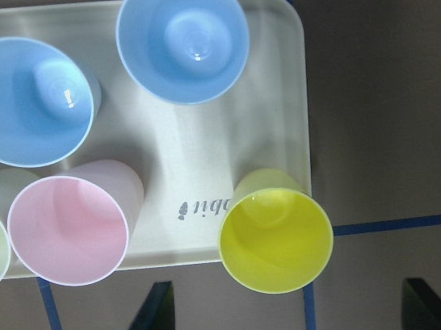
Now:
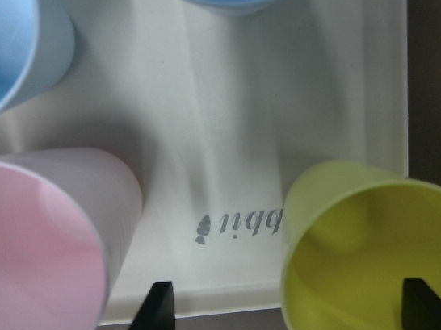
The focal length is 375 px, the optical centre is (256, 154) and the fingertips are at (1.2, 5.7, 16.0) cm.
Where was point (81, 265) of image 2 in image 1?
[107, 232]
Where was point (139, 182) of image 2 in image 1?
[142, 181]
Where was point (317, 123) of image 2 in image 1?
[254, 145]
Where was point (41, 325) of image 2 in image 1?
[88, 264]
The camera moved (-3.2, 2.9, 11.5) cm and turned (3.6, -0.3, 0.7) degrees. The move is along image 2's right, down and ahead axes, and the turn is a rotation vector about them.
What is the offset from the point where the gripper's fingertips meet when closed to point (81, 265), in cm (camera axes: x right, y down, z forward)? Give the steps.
Same point in image 1: (107, 232)
Lens distortion: small
With the camera's turn undone = (107, 232) rotated by (-3.6, 0.3, -0.7) degrees = (108, 259)
Parallax in x = 108 - 81 = 27 px
Pixels from centre = 108 - 256 = -148 px
Depth = (focal length × move right - pixels from centre × move ahead) / parallax = (375 × (-3.2) - (-148) × 11.5) / 27 = (-1200 - (-1702)) / 27 = 502 / 27 = 18.6 cm
Right of the camera = (x - centre x) × depth / focal length = (81 - 256) × 18.6 / 375 = -8.7 cm
Down from the camera = (y - centre y) × depth / focal length = (265 - 154) × 18.6 / 375 = 5.5 cm
Offset = (right, down, depth) - fingertips = (-8.7, 5.5, 18.6) - (1.2, 5.7, 16.0) = (-9.9, -0.2, 2.6) cm
Between the fingers? no
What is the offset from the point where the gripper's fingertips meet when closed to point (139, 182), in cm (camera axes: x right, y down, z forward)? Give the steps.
Same point in image 1: (142, 181)
Lens distortion: small
With the camera's turn undone = (142, 181) rotated by (-3.6, 0.3, -0.7) degrees = (144, 206)
Parallax in y = 206 - 182 = 24 px
Pixels from centre = 206 - 154 = 52 px
Depth = (focal length × move down - pixels from centre × move ahead) / parallax = (375 × 2.9 - 52 × 11.5) / 24 = (1087.5 - 598) / 24 = 489.5 / 24 = 20.4 cm
Right of the camera = (x - centre x) × depth / focal length = (139 - 256) × 20.4 / 375 = -6.4 cm
Down from the camera = (y - centre y) × depth / focal length = (182 - 154) × 20.4 / 375 = 1.5 cm
Offset = (right, down, depth) - fingertips = (-6.4, 1.5, 20.4) - (1.2, 5.7, 16.0) = (-7.6, -4.2, 4.4) cm
Between the fingers? no
